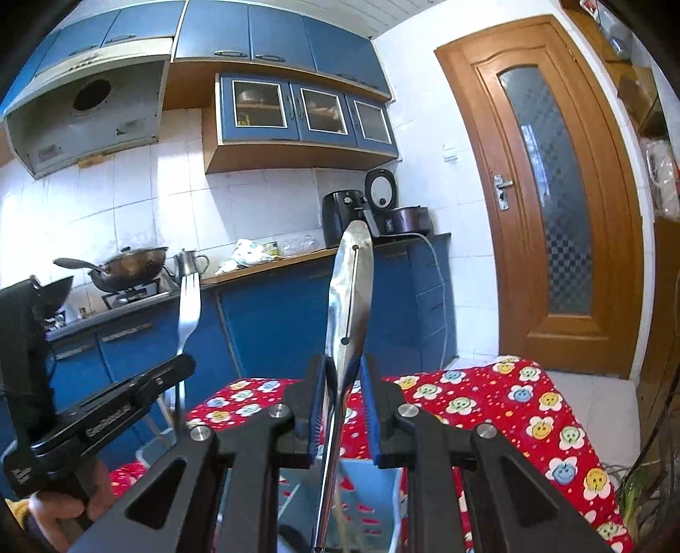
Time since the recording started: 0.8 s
Query: Find the depth of the surface at (236,88). [centimeters] No need to be exact.
Result: 81cm.
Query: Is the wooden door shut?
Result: Yes, it is shut.
Query: what is distance of the surface at (470,199) to the camera
[centimeters] No need to be exact.
Result: 122cm.
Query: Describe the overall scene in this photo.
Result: This is a kitchen with blue cabinets, white tiled walls and a wooden door with a glass panel. A gripper in the foreground holds a shiny metal utensil above a light blue basket on a red cloth with a flower pattern. A pan sits on the stove at the left, and another hand-held gripper holds a fork.
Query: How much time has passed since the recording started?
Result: 0.8 s
Query: For the surface at (477,387) and the fork @ (188,306), which is farther from the camera?
Result: The surface at (477,387).
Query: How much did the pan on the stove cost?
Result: The photo can't show its price.
